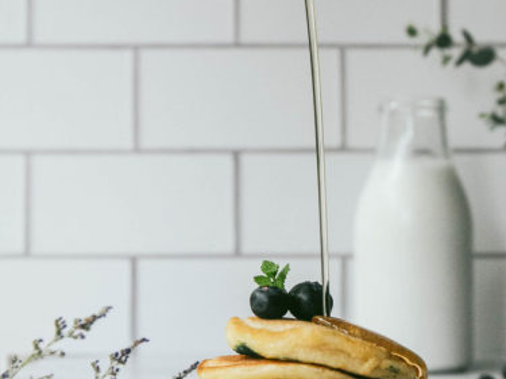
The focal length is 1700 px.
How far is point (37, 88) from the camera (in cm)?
114.5
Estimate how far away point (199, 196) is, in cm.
114.5
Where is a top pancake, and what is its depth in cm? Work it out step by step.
Location: (323, 347)
Edge pixels: (226, 328), (424, 366)
Size in the image = √((424 - 226)² + (366 - 328)²) = 202 px
Real size ≈ 7.4 cm
Distance = focal length · real size / size in the image = 1700 · 7.4 / 202 = 62.3 cm
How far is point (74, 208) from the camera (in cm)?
114.6
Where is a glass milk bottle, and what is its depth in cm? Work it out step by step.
Location: (414, 240)
Edge pixels: (406, 103), (431, 370)
Size in the image = √((431 - 406)² + (370 - 103)²) = 268 px
Real size ≈ 16.3 cm
Distance = focal length · real size / size in the image = 1700 · 16.3 / 268 = 103.4 cm
